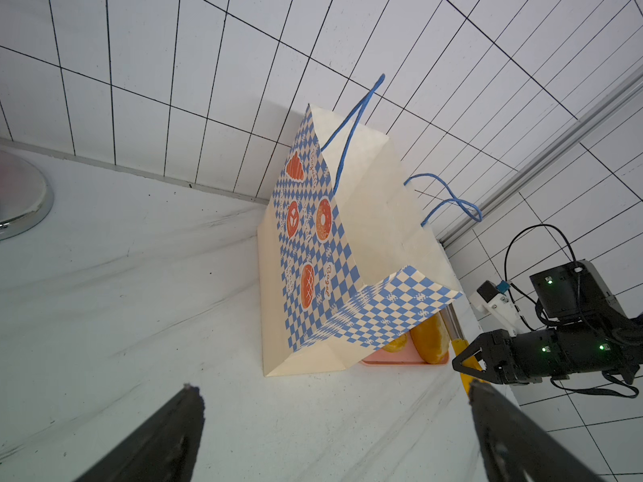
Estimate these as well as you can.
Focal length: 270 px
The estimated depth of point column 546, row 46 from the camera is 52.0 centimetres.
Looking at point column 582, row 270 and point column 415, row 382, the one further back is point column 415, row 382.
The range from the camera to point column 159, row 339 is 38.2 centimetres.
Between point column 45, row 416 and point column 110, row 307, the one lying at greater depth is point column 110, row 307.
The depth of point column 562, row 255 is 67.5 centimetres.
